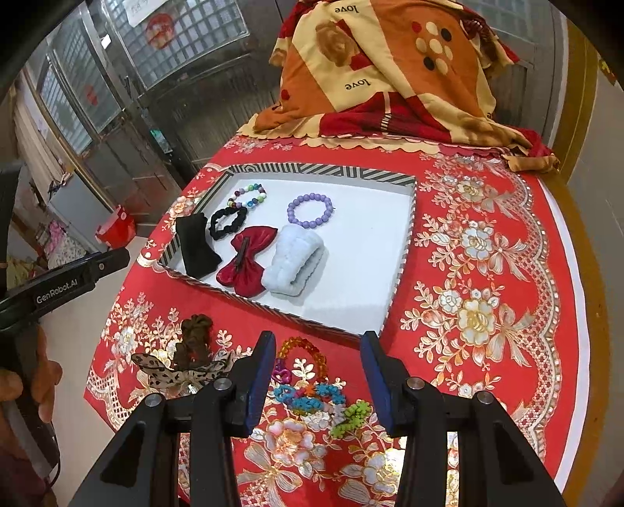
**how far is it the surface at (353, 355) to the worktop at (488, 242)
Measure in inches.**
About 9 in.

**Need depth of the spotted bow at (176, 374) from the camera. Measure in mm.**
About 230 mm.

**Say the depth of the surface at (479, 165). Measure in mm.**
About 331 mm.

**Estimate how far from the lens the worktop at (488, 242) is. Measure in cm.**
About 26 cm.

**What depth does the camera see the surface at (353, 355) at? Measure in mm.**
About 230 mm.

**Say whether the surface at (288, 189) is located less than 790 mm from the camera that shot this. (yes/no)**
Yes.

